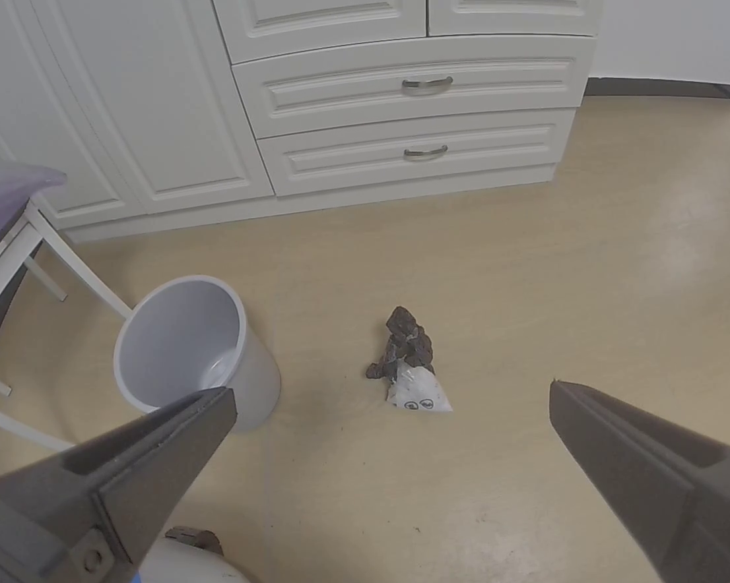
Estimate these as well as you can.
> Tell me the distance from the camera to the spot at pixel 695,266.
26.6 in
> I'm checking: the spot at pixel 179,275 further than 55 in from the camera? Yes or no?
no
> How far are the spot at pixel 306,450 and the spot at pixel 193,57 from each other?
30.7 in
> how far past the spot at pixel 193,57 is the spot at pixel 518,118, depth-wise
6.4 in
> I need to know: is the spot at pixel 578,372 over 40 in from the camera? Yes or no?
no
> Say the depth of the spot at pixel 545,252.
30.4 in
